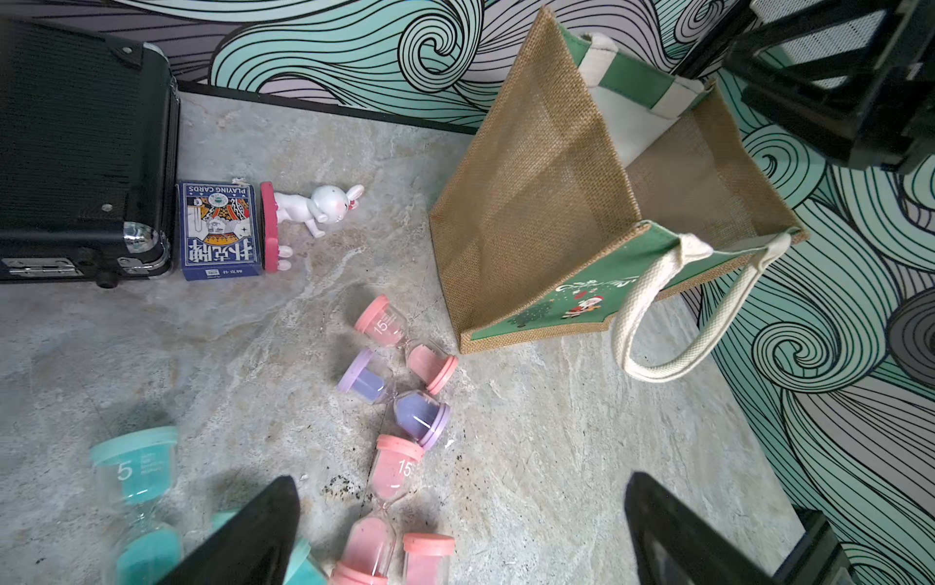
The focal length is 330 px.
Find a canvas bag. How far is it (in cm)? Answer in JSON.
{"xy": [563, 238], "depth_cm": 24.3}
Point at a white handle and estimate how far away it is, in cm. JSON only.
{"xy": [693, 250], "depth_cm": 20.9}
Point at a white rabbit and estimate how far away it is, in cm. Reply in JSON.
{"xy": [329, 204], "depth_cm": 34.1}
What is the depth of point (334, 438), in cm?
29.3
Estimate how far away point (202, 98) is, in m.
0.369
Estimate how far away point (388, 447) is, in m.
0.275
